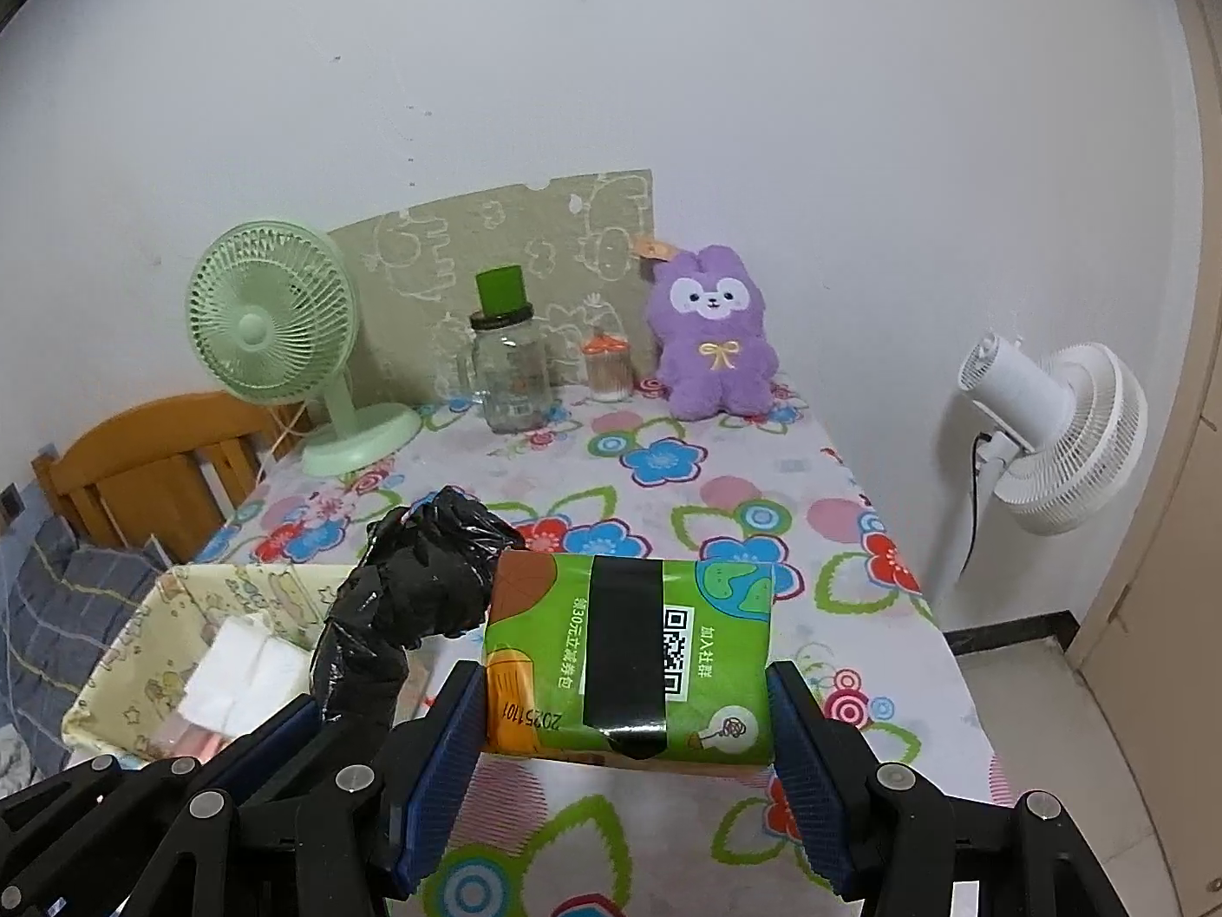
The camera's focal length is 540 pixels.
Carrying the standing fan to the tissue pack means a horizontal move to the left in the frame.
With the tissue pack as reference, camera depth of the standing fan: farther.
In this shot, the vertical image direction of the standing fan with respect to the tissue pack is up.
